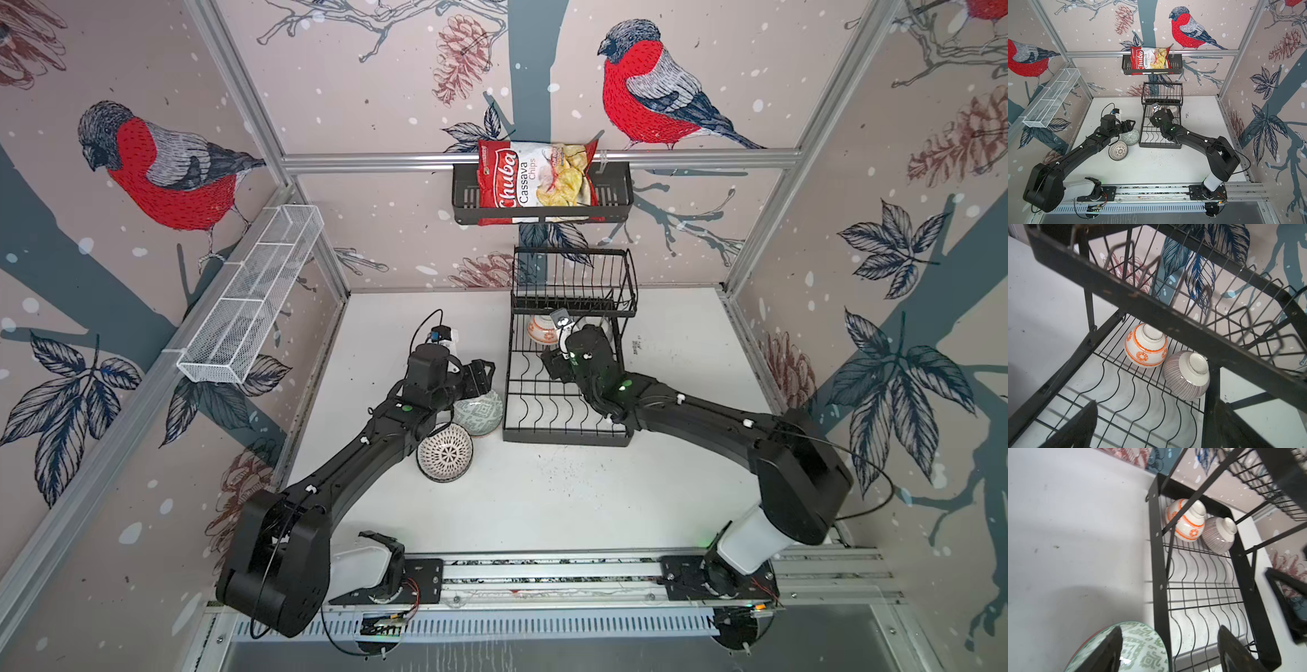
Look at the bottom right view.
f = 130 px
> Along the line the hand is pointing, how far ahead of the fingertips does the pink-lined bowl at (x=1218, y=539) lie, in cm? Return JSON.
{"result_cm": 27.7}
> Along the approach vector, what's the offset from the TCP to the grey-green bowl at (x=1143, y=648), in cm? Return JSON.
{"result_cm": 5.4}
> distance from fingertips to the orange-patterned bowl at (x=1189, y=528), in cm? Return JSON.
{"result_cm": 24.7}
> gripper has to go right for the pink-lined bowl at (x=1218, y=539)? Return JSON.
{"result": true}
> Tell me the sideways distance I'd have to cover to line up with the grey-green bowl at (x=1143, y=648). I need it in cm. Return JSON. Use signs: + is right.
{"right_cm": -3.6}
